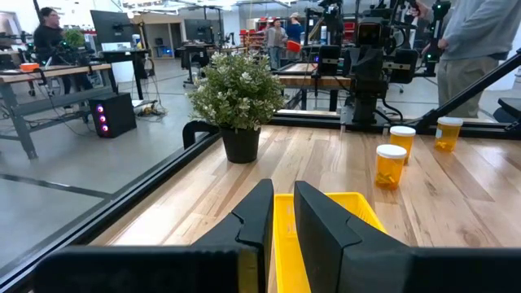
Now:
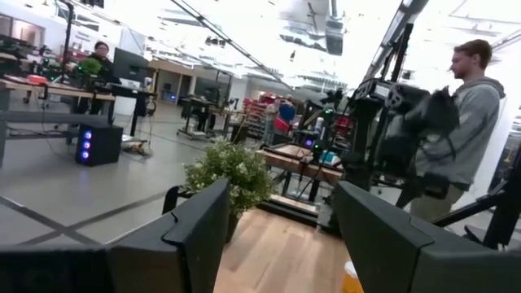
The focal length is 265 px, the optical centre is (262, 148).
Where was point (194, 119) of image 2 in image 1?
[196, 66]
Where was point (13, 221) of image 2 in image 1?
[67, 200]
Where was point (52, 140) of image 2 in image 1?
[70, 122]
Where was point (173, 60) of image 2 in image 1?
[155, 10]
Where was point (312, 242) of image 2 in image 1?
[339, 143]
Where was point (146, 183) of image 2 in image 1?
[169, 140]
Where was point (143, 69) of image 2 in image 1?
[127, 26]
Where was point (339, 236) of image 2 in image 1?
[364, 131]
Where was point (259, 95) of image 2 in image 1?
[254, 23]
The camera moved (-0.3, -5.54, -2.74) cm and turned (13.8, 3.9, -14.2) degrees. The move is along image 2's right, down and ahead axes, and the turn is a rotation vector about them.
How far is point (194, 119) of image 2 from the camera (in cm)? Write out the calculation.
Match in image 1: (196, 66)
Lens distortion: small
Without the rotation = (196, 66) rotated by (-13.8, -3.9, 14.2) degrees = (194, 116)
Disparity in y = 116 − 119 = -3 px, too small to triangulate
Depth by eye ≈ 509.0 cm
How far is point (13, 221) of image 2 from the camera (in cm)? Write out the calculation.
Match in image 1: (67, 200)
Lens distortion: small
Without the rotation = (67, 200) rotated by (-13.8, -3.9, 14.2) degrees = (9, 215)
Disparity in y = 215 − 221 = -6 px, too small to triangulate
Depth by eye ≈ 177.1 cm
